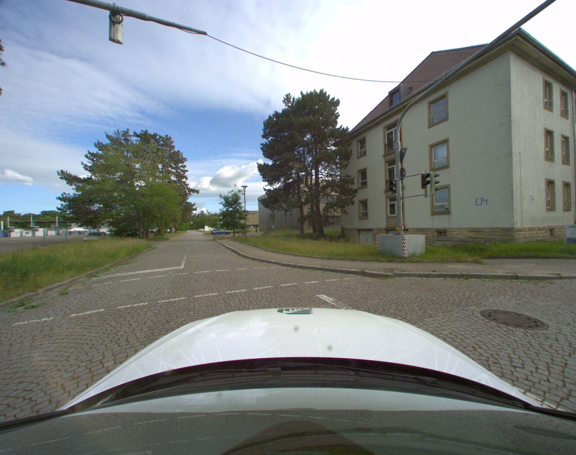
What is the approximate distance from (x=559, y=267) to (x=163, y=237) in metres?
43.6

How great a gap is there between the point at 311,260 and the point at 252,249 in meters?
5.76

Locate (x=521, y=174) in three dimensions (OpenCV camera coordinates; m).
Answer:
(14.27, -3.18, 13.38)

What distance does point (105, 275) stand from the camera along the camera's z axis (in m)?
7.92

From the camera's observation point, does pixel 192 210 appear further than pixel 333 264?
Yes

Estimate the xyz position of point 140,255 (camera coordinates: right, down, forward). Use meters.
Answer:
(-10.34, 1.98, 14.74)

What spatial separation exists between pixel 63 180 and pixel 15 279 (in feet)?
131

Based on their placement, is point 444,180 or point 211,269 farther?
point 444,180

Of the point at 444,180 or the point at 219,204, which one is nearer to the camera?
the point at 444,180

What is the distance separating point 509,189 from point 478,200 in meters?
1.63

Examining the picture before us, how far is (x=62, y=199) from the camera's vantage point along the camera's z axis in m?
30.4

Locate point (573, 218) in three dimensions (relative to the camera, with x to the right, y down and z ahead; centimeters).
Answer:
(2191, -56, 1680)

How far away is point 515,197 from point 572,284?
10.6 metres

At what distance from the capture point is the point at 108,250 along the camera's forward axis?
1147 cm

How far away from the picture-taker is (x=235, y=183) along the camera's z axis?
32783 millimetres

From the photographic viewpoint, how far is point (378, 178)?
22.3m

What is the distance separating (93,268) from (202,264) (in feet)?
13.3

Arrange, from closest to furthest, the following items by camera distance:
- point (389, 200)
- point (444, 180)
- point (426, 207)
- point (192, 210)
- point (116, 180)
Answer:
point (444, 180) < point (426, 207) < point (389, 200) < point (116, 180) < point (192, 210)

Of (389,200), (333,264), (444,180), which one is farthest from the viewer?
(389,200)

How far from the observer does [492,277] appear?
6.26m

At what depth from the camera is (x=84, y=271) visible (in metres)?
7.91

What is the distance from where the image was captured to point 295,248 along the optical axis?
40.6 ft

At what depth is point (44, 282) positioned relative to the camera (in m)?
5.83
